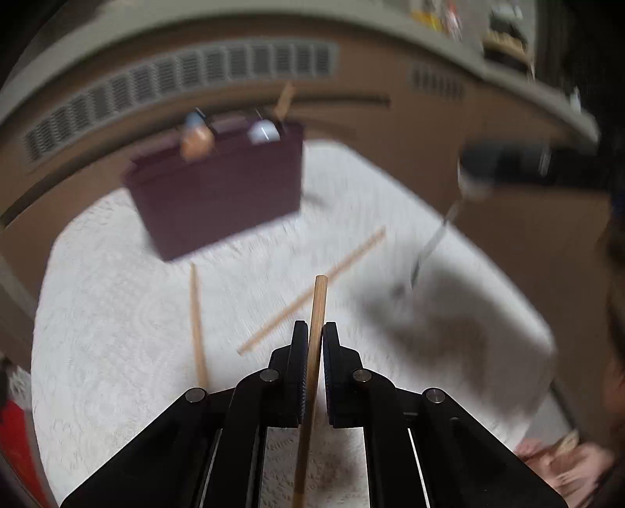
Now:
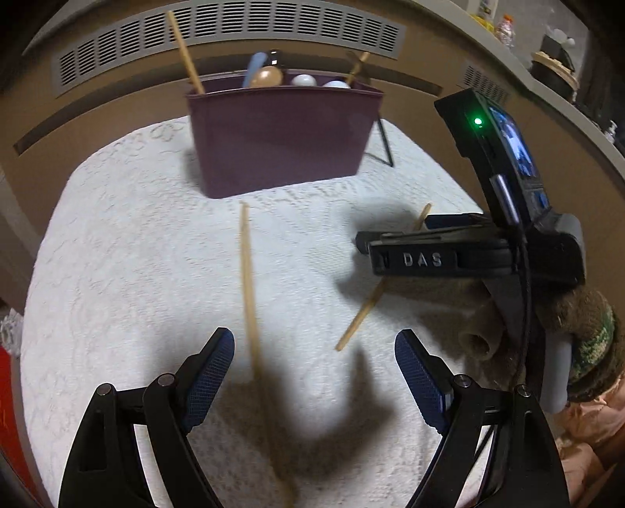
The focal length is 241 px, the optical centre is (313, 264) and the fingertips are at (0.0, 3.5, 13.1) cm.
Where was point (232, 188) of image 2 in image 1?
[183, 247]
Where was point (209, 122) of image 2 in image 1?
[150, 198]
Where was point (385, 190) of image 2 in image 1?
[329, 224]
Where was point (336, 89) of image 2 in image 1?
[257, 145]
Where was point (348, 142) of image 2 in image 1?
[282, 187]
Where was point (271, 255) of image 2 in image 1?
[218, 312]
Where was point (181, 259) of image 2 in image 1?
[146, 321]
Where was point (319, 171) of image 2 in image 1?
[259, 219]
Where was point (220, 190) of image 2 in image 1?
[173, 251]
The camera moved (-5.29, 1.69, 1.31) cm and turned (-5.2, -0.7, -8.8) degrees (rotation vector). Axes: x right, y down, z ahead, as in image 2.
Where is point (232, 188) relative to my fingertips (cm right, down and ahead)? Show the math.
Same point in image 1: (183, 247)
Lens distortion: too large to triangulate
Depth ≈ 21.0 cm
Right of the camera ≈ -7.6 cm
Down from the camera ≈ -7.2 cm
From the fingertips = (right, down, depth) − fingertips = (-7.6, -7.2, 21.0) − (0.0, 3.5, 13.1) = (-7.6, -10.7, 7.9) cm
Between the fingers? no
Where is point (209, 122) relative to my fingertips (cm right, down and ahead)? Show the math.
Same point in image 1: (150, 198)
Lens distortion: too large to triangulate
Depth ≈ 14.9 cm
Right of the camera ≈ -8.0 cm
Down from the camera ≈ -10.9 cm
From the fingertips = (right, down, depth) − fingertips = (-8.0, -10.9, 14.9) − (0.0, 3.5, 13.1) = (-8.0, -14.4, 1.8) cm
Between the fingers? no
